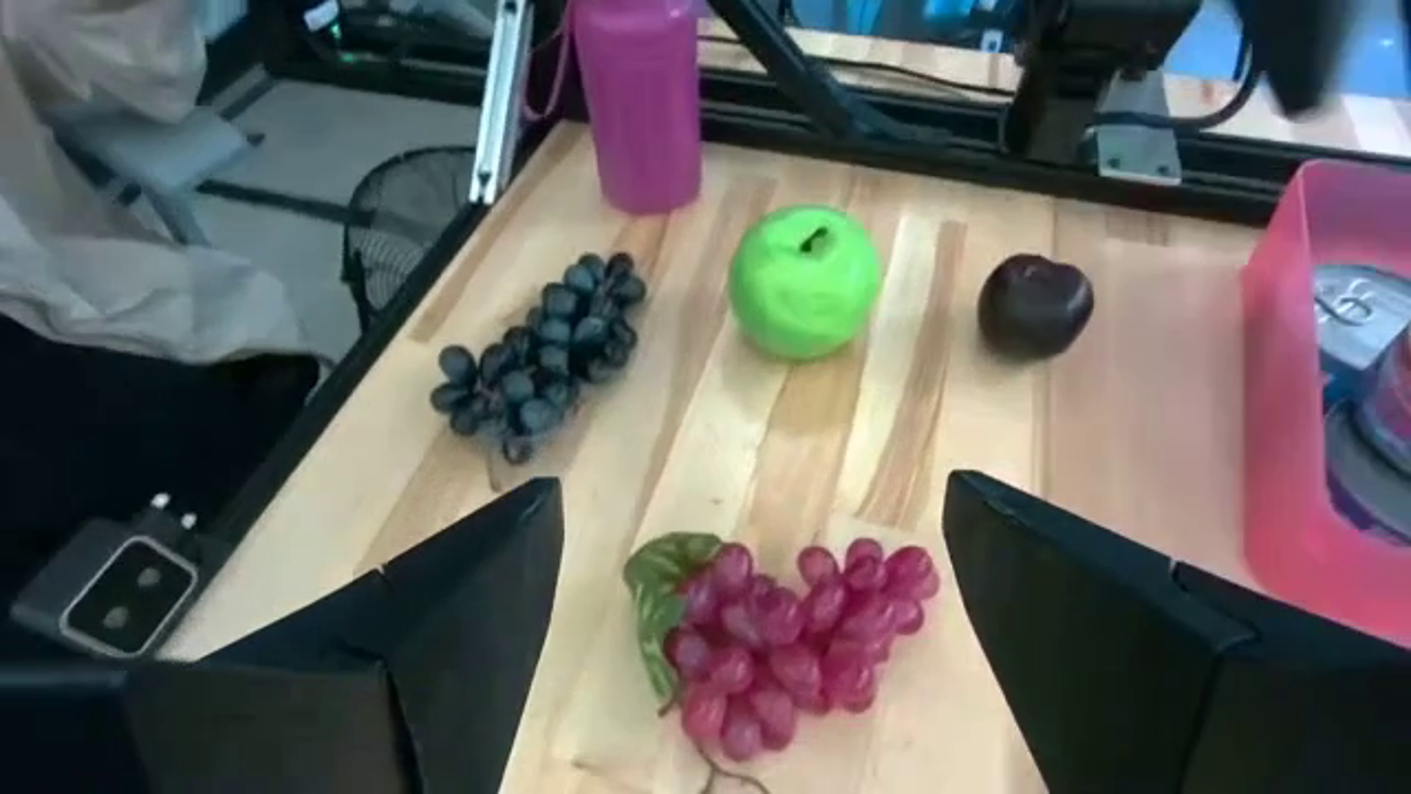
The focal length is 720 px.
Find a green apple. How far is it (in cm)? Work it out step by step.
Location: (805, 274)
Opposite edges: (804, 206), (804, 358)
Span in pixels = 358 - 206 = 152 px
Physical span ~ 8.0 cm
Distance = focal length * physical span / span in pixels = 720 * 8.0 / 152 = 37.9 cm
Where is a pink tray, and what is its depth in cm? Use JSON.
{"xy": [1326, 565], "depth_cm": 28.7}
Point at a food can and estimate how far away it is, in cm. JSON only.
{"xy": [1370, 486], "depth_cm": 31.4}
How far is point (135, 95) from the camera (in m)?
0.661
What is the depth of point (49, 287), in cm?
58.4
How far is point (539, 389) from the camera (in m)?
0.364
